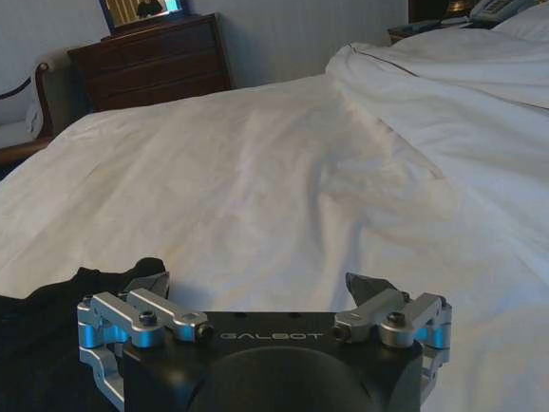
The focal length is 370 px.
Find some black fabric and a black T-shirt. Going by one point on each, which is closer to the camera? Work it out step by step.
Black fabric: at (9, 350), depth ≈ 44.2 cm
Black T-shirt: at (151, 9), depth ≈ 307.3 cm
Comparison: 44.2 < 307.3
Answer: black fabric
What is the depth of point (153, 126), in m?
1.186
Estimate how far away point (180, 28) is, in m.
2.720
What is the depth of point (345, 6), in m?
3.070
